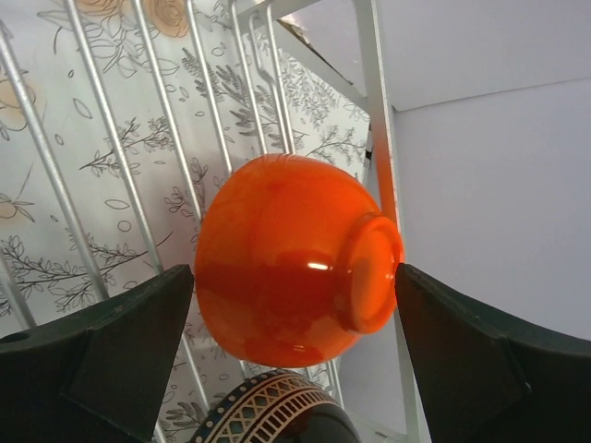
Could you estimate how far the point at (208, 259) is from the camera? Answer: Approx. 15.0 cm
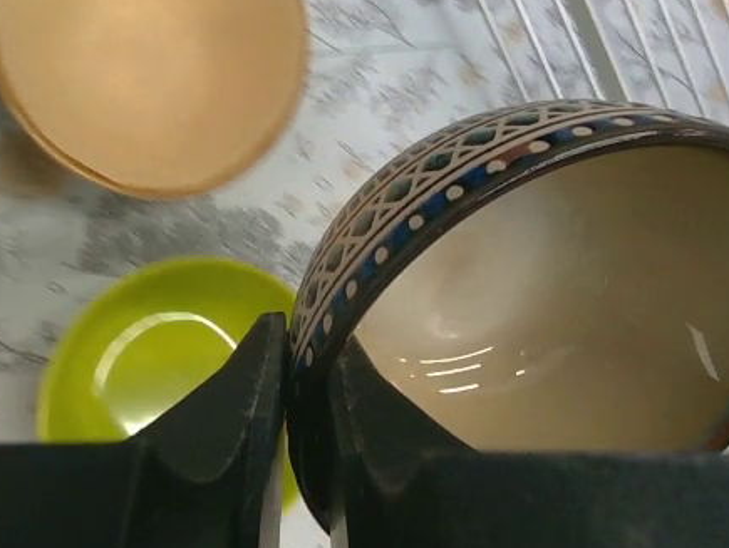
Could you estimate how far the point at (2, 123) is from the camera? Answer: Approx. 24.7 cm
